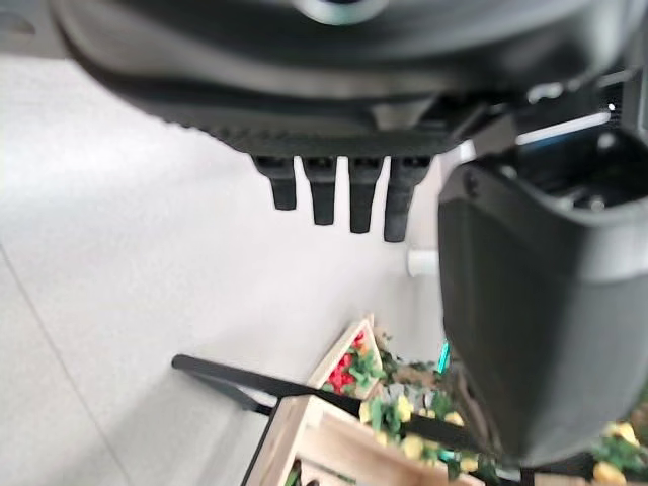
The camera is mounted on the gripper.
Question: the depth at pixel (64, 334)?
1: 51 cm
2: 36 cm
3: 71 cm
Answer: 1

Question: More than 5 cm between the camera and pixel (529, 447)?
1: No
2: Yes
Answer: 2

Question: Based on this photo, what's the distance between pixel (100, 245) and pixel (64, 334)?
1: 46 cm
2: 27 cm
3: 9 cm
4: 16 cm
Answer: 4

